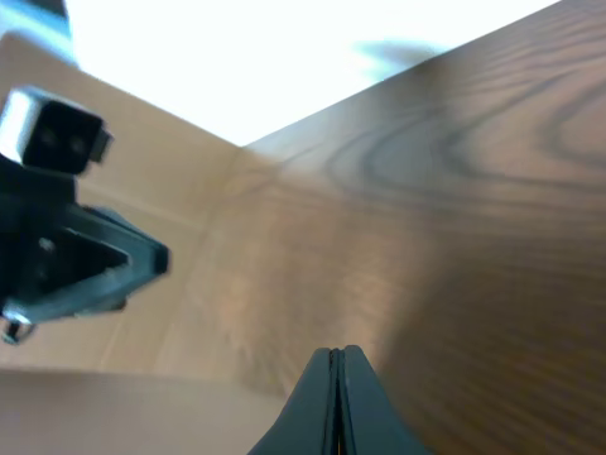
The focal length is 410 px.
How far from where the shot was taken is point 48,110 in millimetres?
245

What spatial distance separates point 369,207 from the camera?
379 millimetres

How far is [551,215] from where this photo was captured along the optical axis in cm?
21.0

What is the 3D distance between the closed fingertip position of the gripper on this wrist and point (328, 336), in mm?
278

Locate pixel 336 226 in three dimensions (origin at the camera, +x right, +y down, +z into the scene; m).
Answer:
(0.036, -0.001, 0.424)

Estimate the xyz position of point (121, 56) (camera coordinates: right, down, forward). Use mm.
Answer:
(-311, -296, 733)

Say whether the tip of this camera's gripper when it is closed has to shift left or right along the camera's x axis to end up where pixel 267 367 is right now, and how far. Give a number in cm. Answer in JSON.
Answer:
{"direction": "left", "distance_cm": 4.6}

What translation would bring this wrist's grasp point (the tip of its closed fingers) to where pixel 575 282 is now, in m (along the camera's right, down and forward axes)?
(0.124, -0.008, 0.093)

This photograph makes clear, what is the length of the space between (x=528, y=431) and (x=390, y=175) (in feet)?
0.770

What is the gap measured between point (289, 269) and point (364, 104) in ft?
0.695

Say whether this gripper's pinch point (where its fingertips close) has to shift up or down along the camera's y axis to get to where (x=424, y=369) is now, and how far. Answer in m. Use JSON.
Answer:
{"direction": "down", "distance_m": 0.055}

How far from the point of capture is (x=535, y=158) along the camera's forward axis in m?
0.232

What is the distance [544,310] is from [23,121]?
0.986 ft

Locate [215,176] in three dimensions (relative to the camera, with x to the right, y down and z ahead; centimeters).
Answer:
(-20.2, -12.0, 98.0)

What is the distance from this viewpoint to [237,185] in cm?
86.9

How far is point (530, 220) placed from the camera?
22.1 cm

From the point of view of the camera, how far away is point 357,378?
0.077 meters

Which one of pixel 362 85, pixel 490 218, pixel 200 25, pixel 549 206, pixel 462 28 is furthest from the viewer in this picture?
pixel 200 25

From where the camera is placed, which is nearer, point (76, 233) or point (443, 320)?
point (76, 233)

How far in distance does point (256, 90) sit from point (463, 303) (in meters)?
0.501

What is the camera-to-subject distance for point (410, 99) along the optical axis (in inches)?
15.05

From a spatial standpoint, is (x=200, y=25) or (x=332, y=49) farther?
(x=200, y=25)

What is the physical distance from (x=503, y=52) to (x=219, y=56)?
1.348ft

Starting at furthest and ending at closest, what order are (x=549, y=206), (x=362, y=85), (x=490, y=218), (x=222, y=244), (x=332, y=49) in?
(x=222, y=244) → (x=362, y=85) → (x=332, y=49) → (x=490, y=218) → (x=549, y=206)

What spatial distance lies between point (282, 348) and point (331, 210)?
155mm

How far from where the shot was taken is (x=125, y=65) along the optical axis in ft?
2.516

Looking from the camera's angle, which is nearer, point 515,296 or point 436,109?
point 515,296
